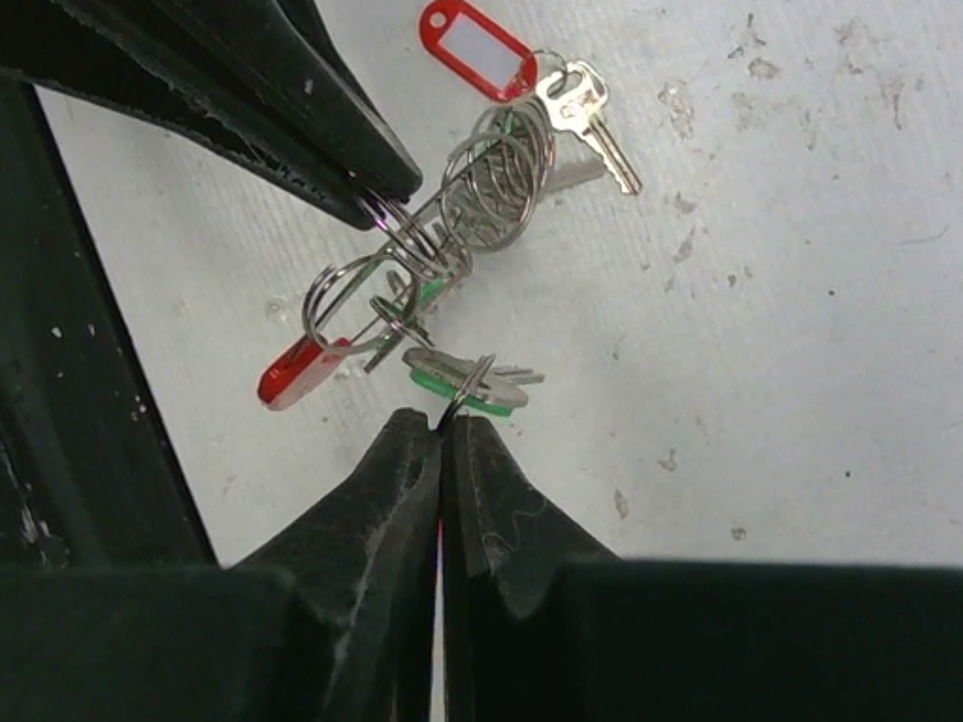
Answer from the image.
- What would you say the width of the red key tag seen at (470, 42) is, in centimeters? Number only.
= 2.3
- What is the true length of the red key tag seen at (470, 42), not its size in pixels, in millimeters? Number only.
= 48
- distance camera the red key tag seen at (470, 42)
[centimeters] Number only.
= 30.1
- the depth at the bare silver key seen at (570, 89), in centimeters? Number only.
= 29.9
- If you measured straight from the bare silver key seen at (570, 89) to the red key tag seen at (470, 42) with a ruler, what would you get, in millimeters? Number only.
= 41
